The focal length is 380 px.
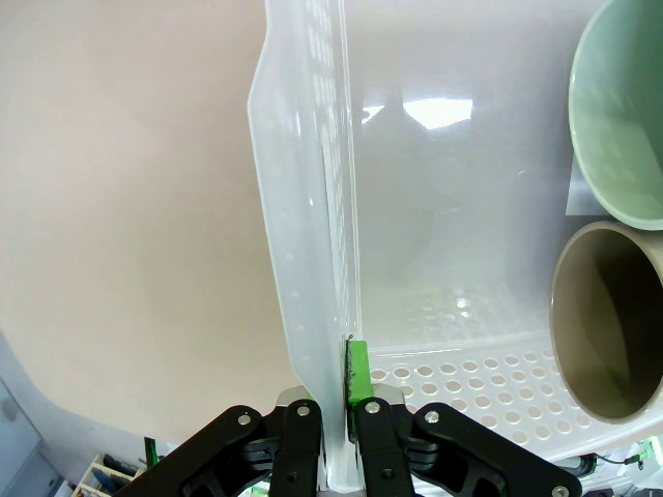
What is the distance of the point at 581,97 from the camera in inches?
5.75

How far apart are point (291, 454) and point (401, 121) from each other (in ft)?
0.482

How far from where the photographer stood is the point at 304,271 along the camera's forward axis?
0.086m

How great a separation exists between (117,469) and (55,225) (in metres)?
3.478

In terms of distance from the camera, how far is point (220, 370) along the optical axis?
26.7cm

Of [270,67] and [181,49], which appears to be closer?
[270,67]

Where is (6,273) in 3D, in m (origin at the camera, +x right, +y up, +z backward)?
(-0.321, -0.020, -0.271)

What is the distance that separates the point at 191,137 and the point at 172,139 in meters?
0.012

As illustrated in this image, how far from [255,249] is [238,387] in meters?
0.125

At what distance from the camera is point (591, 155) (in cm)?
15.8

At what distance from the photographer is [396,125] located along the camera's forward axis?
170 mm

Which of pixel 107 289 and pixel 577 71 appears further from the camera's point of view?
pixel 107 289

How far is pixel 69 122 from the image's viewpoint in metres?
0.191

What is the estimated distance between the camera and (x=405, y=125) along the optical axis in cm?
16.9

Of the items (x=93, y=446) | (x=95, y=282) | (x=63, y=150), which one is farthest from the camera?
(x=93, y=446)

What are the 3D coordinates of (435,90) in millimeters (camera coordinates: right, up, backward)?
(48, 76, -159)

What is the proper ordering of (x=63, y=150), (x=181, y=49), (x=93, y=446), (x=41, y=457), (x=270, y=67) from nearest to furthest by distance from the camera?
1. (x=270, y=67)
2. (x=181, y=49)
3. (x=63, y=150)
4. (x=93, y=446)
5. (x=41, y=457)

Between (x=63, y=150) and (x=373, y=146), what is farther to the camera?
(x=63, y=150)

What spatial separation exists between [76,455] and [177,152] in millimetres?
4048

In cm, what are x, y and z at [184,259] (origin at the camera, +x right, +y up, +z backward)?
(-9.2, -0.4, -22.5)

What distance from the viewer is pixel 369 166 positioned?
0.181 metres

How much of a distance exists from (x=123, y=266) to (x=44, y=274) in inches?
4.16

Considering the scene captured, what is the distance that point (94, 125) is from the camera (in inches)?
7.50
